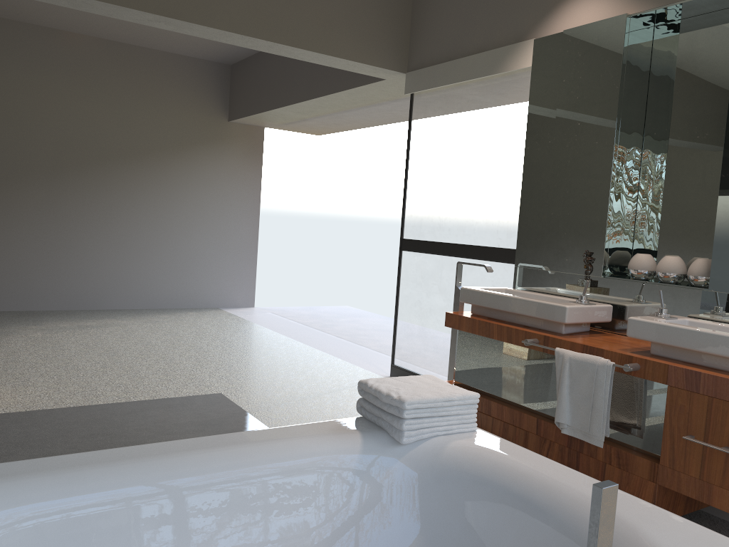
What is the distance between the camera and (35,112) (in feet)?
21.8

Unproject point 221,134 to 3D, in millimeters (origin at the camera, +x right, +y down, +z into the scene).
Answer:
(-1761, -1622, 7748)

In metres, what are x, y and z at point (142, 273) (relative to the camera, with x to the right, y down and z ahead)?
(-2.60, 0.08, 7.39)

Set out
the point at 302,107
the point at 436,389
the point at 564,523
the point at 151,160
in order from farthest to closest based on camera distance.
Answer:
the point at 151,160 > the point at 302,107 > the point at 436,389 > the point at 564,523

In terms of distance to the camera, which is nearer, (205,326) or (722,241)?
(722,241)

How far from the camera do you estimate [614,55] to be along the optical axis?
3.22 metres

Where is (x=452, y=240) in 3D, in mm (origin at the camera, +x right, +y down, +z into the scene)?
(969, -295, 6958)

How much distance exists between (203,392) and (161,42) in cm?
444

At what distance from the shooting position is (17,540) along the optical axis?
145 cm

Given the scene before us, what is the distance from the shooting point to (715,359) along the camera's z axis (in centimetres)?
243

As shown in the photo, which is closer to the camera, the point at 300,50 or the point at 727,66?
the point at 727,66

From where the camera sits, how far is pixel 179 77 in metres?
7.41

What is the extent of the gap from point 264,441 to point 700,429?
1.63 metres

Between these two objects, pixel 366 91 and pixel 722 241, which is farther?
pixel 366 91

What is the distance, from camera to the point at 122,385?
4172 mm

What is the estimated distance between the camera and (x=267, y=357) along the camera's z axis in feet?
17.4

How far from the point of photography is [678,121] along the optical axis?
317 centimetres

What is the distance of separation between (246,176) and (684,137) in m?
5.76

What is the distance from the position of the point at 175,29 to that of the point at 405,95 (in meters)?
2.18

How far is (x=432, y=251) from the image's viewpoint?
455 centimetres

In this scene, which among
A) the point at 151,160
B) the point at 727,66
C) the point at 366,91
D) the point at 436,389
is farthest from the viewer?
the point at 151,160

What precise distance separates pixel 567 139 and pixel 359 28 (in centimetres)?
182

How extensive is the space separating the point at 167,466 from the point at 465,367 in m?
2.12
